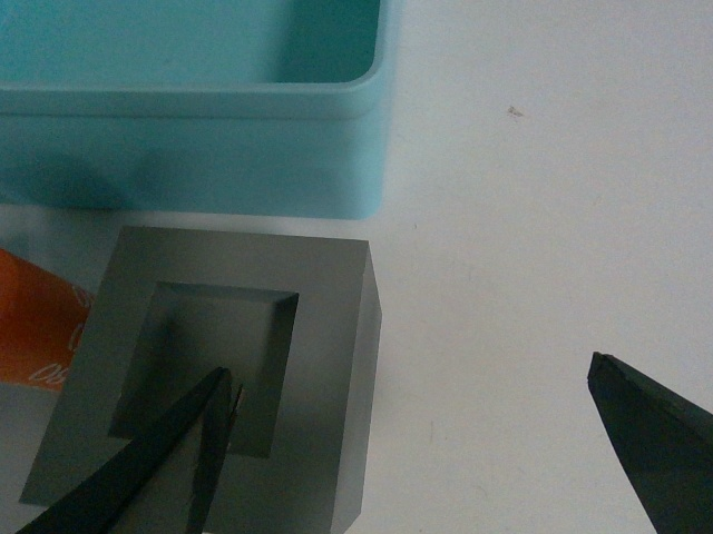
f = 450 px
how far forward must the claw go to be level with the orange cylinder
~5.9 cm
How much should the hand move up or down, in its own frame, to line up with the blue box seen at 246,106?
up by 4.2 cm
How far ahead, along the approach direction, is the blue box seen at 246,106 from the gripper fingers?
~8.9 cm
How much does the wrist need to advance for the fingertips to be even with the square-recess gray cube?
~4.9 cm
